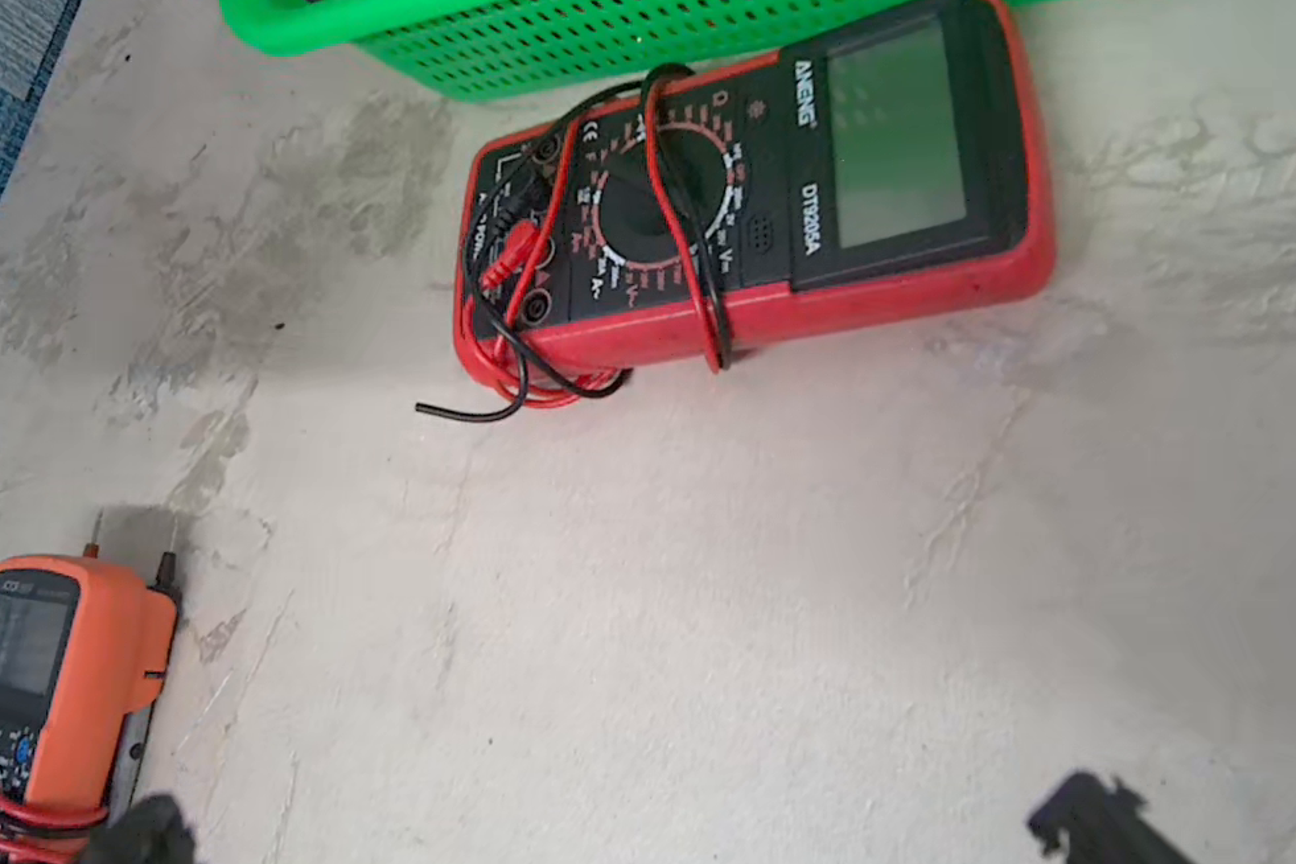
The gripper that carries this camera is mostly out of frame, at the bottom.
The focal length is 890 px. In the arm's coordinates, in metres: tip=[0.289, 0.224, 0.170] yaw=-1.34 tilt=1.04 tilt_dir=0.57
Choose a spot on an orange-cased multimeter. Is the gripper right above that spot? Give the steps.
Orange-cased multimeter: at (27, 773)
Going straight down, the gripper lands at: (941, 855)
Error right in the picture: about -0.319 m
Error up in the picture: about 0.021 m
Picture right, in the arm's axes = (cos(yaw), sin(yaw)) = (cos(-1.34), sin(-1.34)) = (0.229, -0.973)
Picture up, in the arm's axes = (-sin(yaw), cos(yaw)) = (0.973, 0.229)
Move = error right * picture right + error up * picture up = -0.319 * (0.229, -0.973) + 0.021 * (0.973, 0.229) = (-0.053, 0.315) m
Target = tip + move = (0.289, 0.224) + (-0.053, 0.315) = (0.236, 0.539) m
Length of the move = sqrt((-0.053)^2 + 0.315^2) = 0.319 m
Lined up (within 0.02 m)? 0.319 >= 0.02, so no
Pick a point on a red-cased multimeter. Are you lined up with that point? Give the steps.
Red-cased multimeter: at (855, 151)
Going straight down, the gripper lands at: (941, 855)
Error right in the picture: about 0.010 m, ignoring height (the point only appears left of the landing spot because of the viewpoint)
Error up in the picture: about 0.165 m
Picture right, in the arm's axes = (cos(yaw), sin(yaw)) = (cos(-1.34), sin(-1.34)) = (0.229, -0.973)
Picture up, in the arm's axes = (-sin(yaw), cos(yaw)) = (0.973, 0.229)
Move = error right * picture right + error up * picture up = 0.010 * (0.229, -0.973) + 0.165 * (0.973, 0.229) = (0.163, 0.028) m
Target = tip + move = (0.289, 0.224) + (0.163, 0.028) = (0.452, 0.252) m
Length of the move = sqrt(0.163^2 + 0.028^2) = 0.165 m
Lined up (within 0.02 m)? 0.165 >= 0.02, so no
